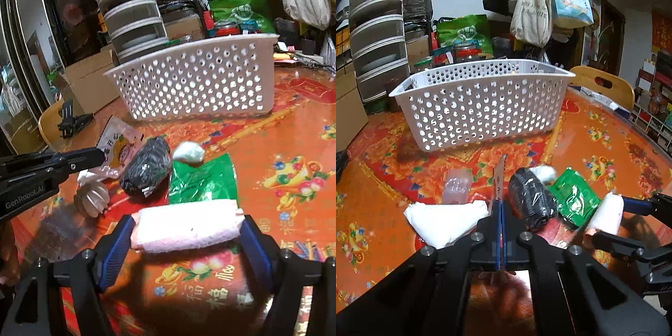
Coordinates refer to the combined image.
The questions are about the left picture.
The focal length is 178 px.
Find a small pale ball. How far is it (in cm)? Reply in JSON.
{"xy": [189, 152], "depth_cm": 19.0}
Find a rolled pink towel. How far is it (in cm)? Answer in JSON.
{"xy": [186, 226], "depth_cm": 10.7}
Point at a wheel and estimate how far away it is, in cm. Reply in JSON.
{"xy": [93, 198], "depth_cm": 17.1}
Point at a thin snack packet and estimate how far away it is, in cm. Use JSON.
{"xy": [119, 148], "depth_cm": 19.1}
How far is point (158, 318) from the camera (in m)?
0.096
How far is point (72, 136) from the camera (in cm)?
44.7
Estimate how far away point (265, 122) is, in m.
0.240
